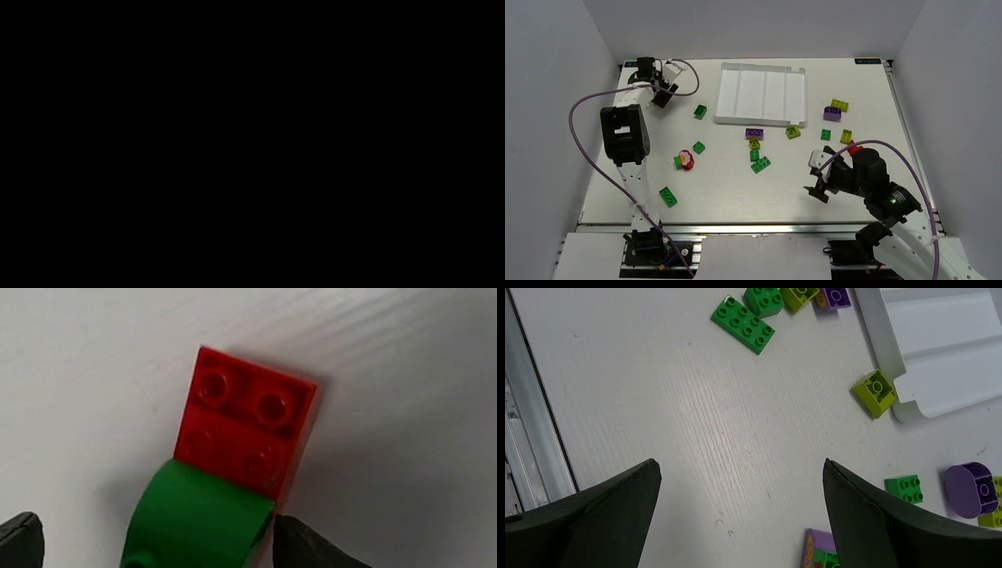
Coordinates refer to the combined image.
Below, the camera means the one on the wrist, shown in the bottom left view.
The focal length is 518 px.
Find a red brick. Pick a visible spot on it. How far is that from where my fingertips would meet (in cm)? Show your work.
Where the fingertips would meet: at (155, 527), depth ≈ 14.9 cm
Red brick: at (247, 422), depth ≈ 13.1 cm
Ahead = object depth - fingertip depth = 13.1 - 14.9 = -1.8 cm
Right of the fingertips ≈ 2.4 cm
Down from the fingertips ≈ -2.8 cm
Straight-line distance = √(ahead² + right² + down²) = √((-1.8)² + 2.4² + (-2.8)²) = 4.1 cm
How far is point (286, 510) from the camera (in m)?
0.155
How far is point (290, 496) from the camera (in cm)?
15.3
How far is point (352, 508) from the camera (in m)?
0.145
